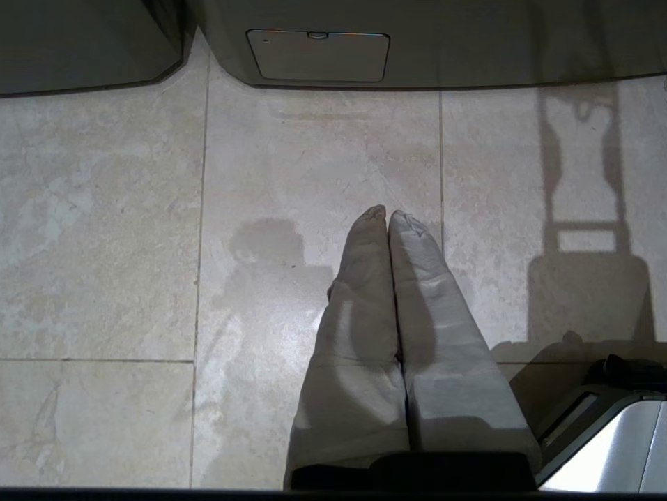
### how far is the surface at column 285, row 261 from the surface at column 52, row 368 in real life
A) 350 mm
B) 496 mm
A

### how far is the surface at column 506, row 339 from the surface at column 243, row 382 in real life
A) 360 mm
B) 646 mm
C) 1160 mm
D) 2082 mm
A

### how far is the surface at column 465, row 95 from the surface at column 392, row 195 in real life
A) 24 mm
B) 46 mm
C) 91 mm
D) 179 mm
D

